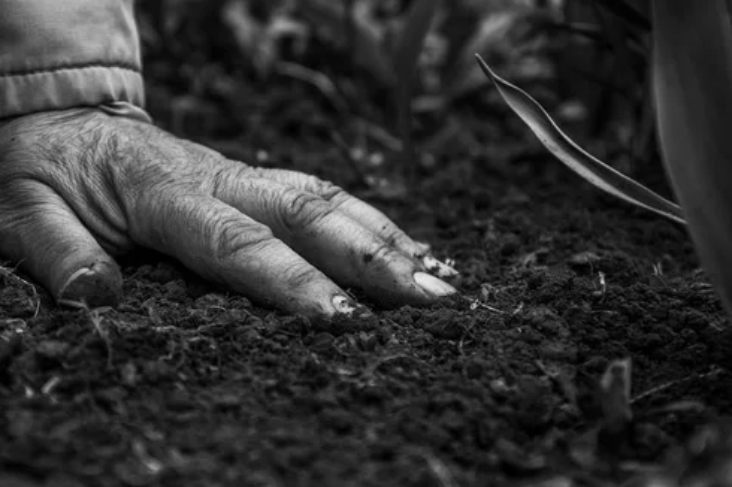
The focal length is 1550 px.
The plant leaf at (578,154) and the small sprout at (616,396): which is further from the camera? The plant leaf
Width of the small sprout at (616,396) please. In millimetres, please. 8 mm
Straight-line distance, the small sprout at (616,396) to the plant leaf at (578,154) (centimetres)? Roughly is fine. 11 cm
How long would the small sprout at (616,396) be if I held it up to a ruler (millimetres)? 23 mm
